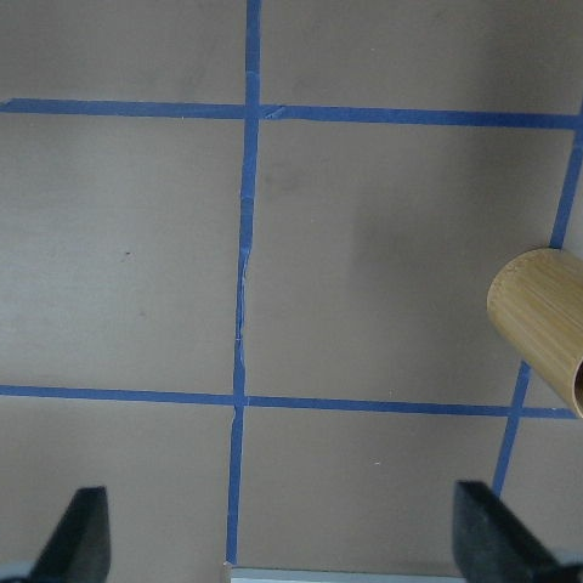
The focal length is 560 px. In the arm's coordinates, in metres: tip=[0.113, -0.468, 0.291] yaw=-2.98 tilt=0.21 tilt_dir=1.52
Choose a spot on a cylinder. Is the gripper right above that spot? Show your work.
Cylinder: at (553, 304)
Where the gripper would land: (268, 255)
Gap right in the image ≈ 0.187 m
Gap up in the image ≈ -0.016 m
Image right, in the arm's axes = (cos(yaw), sin(yaw)) = (cos(-2.98), sin(-2.98)) = (-0.987, -0.161)
Image up, in the arm's axes = (-sin(yaw), cos(yaw)) = (0.161, -0.987)
Move = gap right × image right + gap up × image up = 0.187 × (-0.987, -0.161) + (-0.016) × (0.161, -0.987) = (-0.187, -0.014) m
Target = tip + move = (0.113, -0.468) + (-0.187, -0.014) = (-0.074, -0.482) m
Distance to move = √((-0.187)² + (-0.014)²) = 0.188 m
Lined up (within 0.02 m)? 0.188 ≥ 0.02, so no
